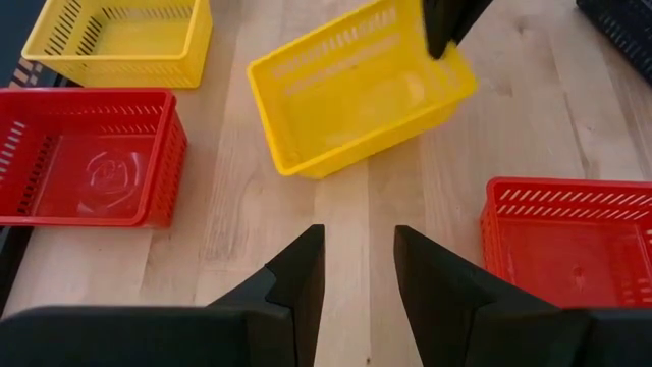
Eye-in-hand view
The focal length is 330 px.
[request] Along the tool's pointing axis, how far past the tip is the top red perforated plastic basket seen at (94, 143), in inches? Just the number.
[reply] 8.1
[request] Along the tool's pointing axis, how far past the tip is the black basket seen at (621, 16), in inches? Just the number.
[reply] 9.7
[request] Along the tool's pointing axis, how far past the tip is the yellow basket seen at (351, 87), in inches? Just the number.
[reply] 8.3
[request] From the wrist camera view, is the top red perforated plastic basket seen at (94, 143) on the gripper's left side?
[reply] Yes
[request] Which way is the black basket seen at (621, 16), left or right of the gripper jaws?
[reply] right
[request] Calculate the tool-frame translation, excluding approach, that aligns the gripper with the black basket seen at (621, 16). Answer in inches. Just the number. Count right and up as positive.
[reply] [10.4, 3.9]
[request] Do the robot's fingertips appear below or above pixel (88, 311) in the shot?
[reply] Above
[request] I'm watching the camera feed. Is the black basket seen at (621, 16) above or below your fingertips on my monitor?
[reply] Above
